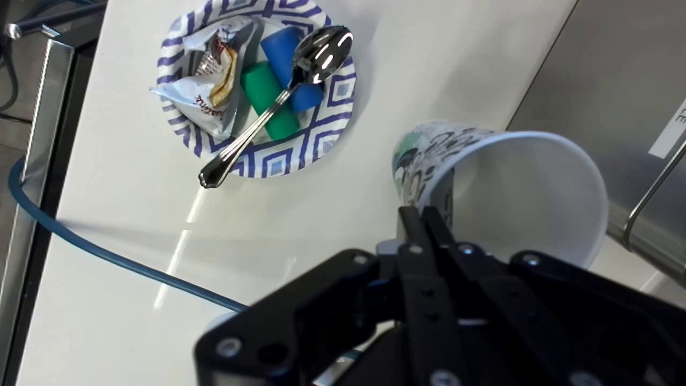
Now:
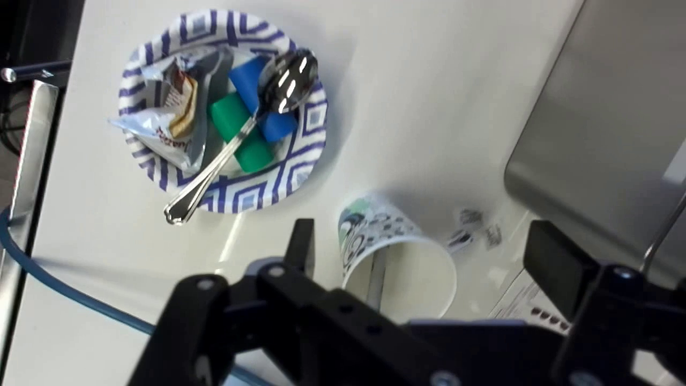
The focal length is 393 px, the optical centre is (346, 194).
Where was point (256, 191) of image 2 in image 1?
[283, 157]
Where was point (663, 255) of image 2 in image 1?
[641, 219]
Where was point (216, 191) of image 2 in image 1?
[246, 156]
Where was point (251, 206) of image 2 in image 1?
[279, 171]
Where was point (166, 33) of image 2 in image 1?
[209, 4]
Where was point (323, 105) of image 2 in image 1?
[353, 78]
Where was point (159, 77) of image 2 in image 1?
[201, 48]
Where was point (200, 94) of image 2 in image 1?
[237, 64]
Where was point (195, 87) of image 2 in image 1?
[234, 58]
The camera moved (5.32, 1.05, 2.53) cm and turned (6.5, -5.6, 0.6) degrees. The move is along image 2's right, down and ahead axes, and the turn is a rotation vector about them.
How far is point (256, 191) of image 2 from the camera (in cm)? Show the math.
In image 1: (283, 157)
Lens distortion: small
Corrected for the turn = (283, 157) rotated by (-6.5, 5.6, -0.6) degrees = (322, 202)
Parallax in x = 322 - 256 = 66 px
Pixels from centre = 322 - 346 = -24 px
Depth = (focal length * move right - pixels from centre * move ahead) / parallax = (393 * 5.32 - (-24) * 2.53) / 66 = (2090.76 - (-60.72)) / 66 = 2151.48 / 66 = 32.6 cm
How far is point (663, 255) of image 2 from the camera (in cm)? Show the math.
In image 1: (641, 219)
Lens distortion: small
Corrected for the turn = (641, 219) rotated by (-6.5, 5.6, -0.6) degrees = (711, 265)
Parallax in x = 711 - 663 = 48 px
Pixels from centre = 711 - 346 = 365 px
Depth = (focal length * move right - pixels from centre * move ahead) / parallax = (393 * 5.32 - 365 * 2.53) / 48 = (2090.76 - 923.45) / 48 = 1167.31 / 48 = 24.3 cm
